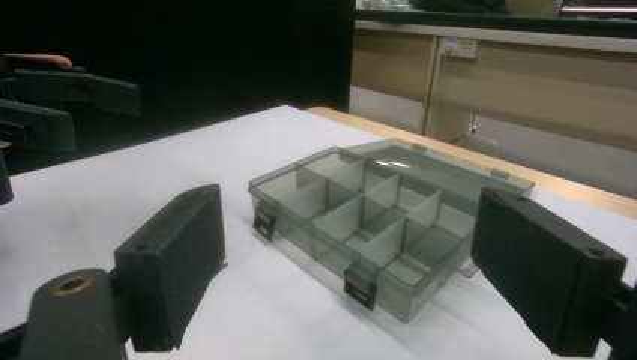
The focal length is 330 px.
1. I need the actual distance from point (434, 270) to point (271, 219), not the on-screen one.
15.1 cm
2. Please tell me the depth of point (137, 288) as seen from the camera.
6.2 cm
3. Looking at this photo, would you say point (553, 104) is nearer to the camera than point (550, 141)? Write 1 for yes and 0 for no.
1
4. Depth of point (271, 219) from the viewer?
30.6 cm
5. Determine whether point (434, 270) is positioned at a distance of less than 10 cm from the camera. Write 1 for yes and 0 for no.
0
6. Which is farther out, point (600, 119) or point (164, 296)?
Point (600, 119)
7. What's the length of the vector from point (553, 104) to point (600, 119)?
21.3 cm
